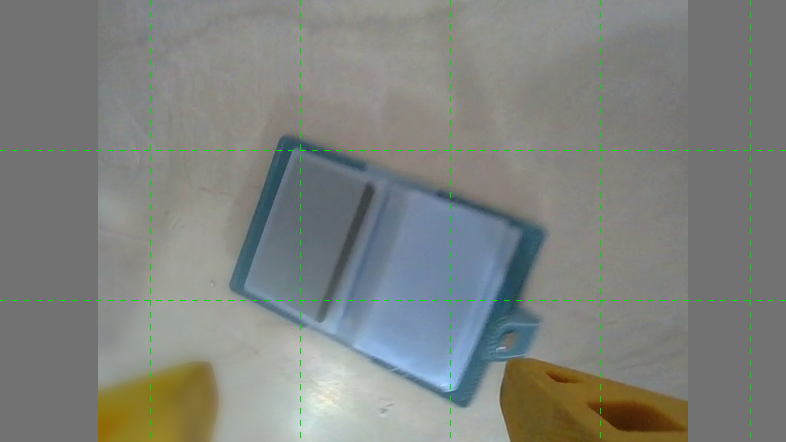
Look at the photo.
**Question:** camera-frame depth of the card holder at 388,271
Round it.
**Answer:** 9in

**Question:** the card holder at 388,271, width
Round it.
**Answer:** 4in

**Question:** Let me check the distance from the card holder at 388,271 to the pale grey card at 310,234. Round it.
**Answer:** 2in

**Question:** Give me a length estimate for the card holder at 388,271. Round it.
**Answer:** 7in

